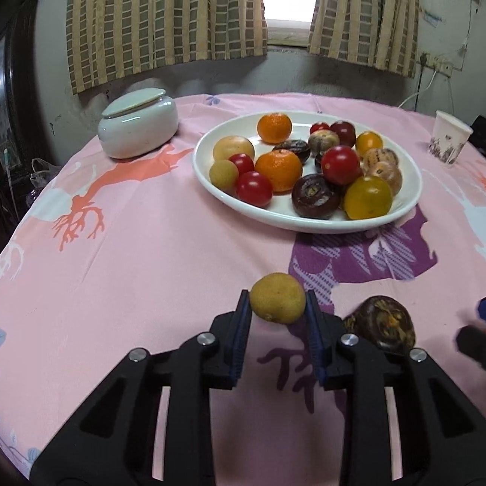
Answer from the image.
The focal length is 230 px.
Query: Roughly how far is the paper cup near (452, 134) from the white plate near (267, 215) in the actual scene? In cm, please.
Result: approximately 33.2cm
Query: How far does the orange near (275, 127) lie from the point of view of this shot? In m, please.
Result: approximately 0.271m
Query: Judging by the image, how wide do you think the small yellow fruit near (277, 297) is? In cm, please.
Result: approximately 2.7cm
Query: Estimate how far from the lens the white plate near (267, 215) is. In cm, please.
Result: approximately 15.8cm
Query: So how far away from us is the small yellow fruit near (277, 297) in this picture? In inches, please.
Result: approximately 4.1in
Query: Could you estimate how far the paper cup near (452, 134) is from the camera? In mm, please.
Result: approximately 255mm
